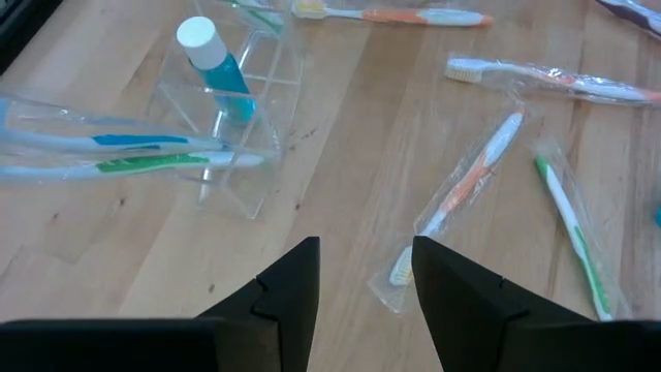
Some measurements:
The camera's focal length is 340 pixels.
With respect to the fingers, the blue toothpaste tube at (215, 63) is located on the left.
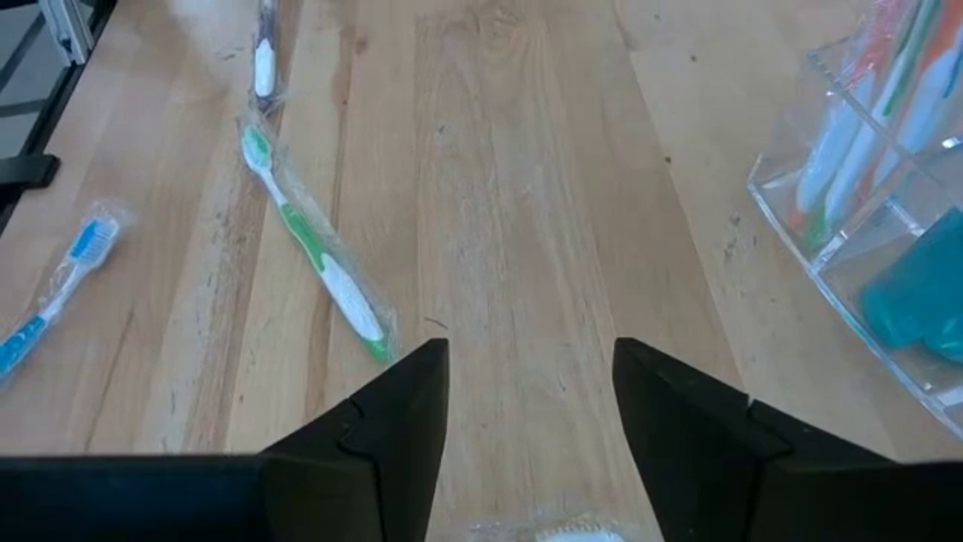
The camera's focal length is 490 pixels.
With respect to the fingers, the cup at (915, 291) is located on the right.
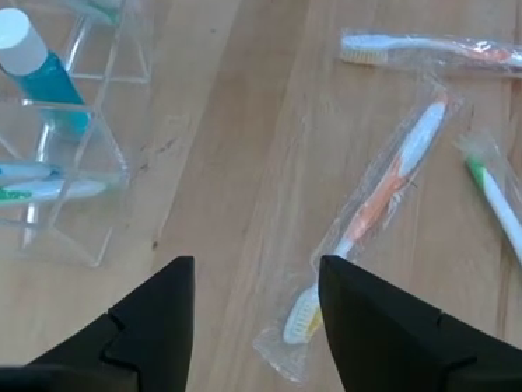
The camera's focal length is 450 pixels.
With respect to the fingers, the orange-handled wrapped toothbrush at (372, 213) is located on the right.
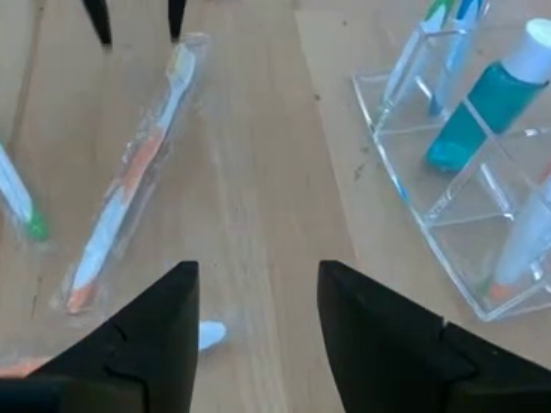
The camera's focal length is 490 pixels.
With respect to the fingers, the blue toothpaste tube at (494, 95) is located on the right.
